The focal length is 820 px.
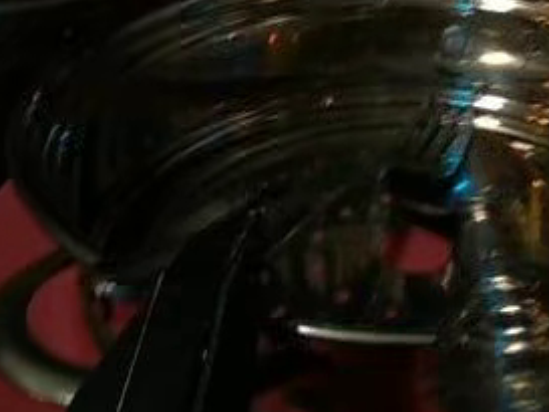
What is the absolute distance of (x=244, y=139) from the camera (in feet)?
0.753

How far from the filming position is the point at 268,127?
0.232m

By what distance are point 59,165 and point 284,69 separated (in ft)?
0.270

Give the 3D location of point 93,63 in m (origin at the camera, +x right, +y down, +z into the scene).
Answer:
(-0.045, -0.036, 0.205)

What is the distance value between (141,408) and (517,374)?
7.2 centimetres

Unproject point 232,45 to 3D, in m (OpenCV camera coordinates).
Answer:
(-0.012, -0.047, 0.233)

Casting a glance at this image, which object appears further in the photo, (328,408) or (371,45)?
(371,45)

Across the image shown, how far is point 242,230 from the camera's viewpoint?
0.101 meters

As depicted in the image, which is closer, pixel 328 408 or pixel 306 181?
pixel 328 408

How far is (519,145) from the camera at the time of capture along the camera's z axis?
21.8 centimetres

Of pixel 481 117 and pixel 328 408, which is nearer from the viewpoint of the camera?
pixel 328 408

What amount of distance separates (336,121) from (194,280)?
0.492 ft

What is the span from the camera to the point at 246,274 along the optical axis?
96 mm

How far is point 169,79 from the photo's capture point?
0.733 feet

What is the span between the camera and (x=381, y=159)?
22.2cm

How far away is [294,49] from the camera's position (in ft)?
0.782

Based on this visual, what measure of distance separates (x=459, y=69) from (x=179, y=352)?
0.570 ft

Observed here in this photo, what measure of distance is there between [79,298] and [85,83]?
0.172 ft

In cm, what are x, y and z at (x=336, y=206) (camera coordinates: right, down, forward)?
(1.6, 0.0, 20.5)

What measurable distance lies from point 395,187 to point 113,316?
8.0 cm

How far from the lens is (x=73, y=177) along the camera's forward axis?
183mm
